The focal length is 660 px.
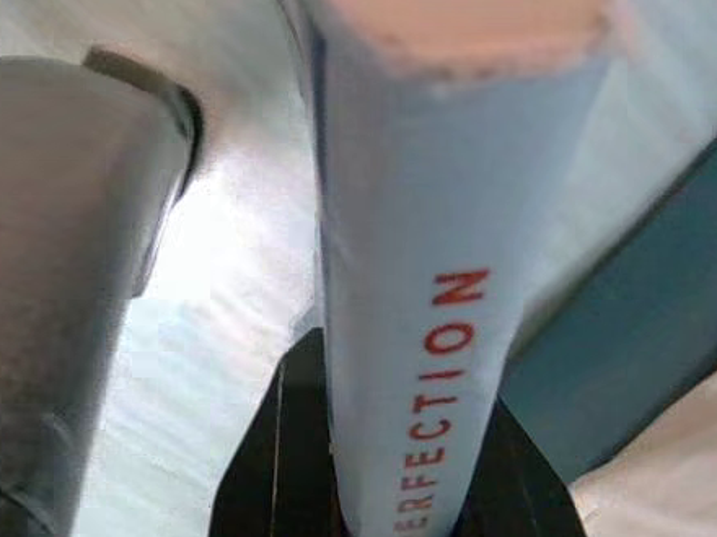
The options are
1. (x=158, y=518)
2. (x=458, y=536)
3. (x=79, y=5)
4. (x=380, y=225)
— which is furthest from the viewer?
(x=158, y=518)

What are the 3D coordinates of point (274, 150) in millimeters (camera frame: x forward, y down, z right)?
(551, -99, -71)

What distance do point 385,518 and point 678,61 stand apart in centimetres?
60.9

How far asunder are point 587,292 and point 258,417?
0.588 m

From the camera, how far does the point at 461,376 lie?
2.15 inches

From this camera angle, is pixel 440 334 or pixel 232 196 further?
pixel 232 196

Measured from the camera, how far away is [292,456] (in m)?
0.072

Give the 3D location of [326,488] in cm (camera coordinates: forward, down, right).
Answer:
(6.8, 2.3, -0.3)

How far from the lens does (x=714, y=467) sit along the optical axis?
0.484 m

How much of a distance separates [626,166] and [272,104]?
32.0 centimetres

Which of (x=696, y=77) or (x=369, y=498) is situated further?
(x=696, y=77)

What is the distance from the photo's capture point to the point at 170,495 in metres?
0.644

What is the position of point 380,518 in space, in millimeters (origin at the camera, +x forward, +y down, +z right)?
(63, 24, 2)

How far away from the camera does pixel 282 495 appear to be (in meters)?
0.068

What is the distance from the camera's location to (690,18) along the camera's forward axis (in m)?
0.560

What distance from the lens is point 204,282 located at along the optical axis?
0.583 m

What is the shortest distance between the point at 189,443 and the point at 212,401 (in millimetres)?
51

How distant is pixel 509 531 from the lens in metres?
0.068

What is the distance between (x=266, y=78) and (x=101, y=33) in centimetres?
13.2

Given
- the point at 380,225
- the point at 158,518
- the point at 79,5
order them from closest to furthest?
the point at 380,225 → the point at 79,5 → the point at 158,518

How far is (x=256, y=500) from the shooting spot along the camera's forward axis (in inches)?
2.65

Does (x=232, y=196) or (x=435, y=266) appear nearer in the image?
(x=435, y=266)
